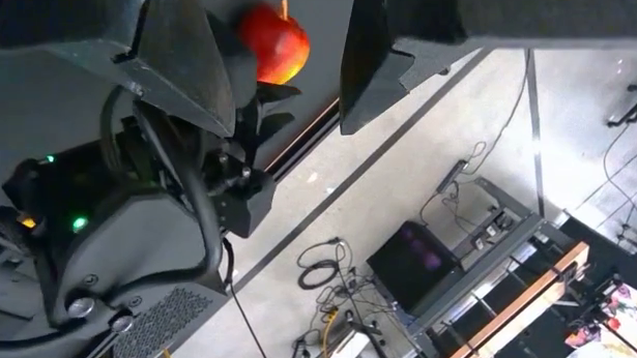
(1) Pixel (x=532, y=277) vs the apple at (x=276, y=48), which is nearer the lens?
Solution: The apple at (x=276, y=48).
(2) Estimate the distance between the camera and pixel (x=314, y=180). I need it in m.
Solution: 1.77 meters.
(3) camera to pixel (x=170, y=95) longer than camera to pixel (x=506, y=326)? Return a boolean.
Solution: False
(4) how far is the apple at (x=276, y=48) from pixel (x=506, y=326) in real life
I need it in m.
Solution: 2.39 meters.
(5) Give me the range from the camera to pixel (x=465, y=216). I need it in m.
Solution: 2.87 meters.
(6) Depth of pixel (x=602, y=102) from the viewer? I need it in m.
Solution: 2.84 meters.
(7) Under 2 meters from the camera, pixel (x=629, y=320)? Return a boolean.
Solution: False
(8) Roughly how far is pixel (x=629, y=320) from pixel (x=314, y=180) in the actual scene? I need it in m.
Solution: 3.77 meters.
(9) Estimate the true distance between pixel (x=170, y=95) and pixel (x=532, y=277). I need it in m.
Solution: 2.74 meters.
